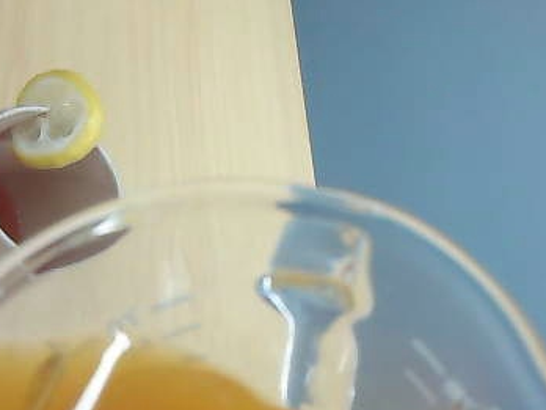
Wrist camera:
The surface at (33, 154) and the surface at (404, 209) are 1.69 meters apart.
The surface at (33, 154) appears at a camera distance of 0.33 meters.
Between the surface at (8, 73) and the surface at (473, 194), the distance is 1.55 meters.
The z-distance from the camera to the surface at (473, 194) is 1.83 meters.
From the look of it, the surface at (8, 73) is 0.44 meters from the camera.
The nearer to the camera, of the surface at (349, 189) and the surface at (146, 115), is the surface at (146, 115).
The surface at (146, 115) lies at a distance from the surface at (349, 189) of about 1.59 meters.
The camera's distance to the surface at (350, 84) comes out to 2.23 meters.
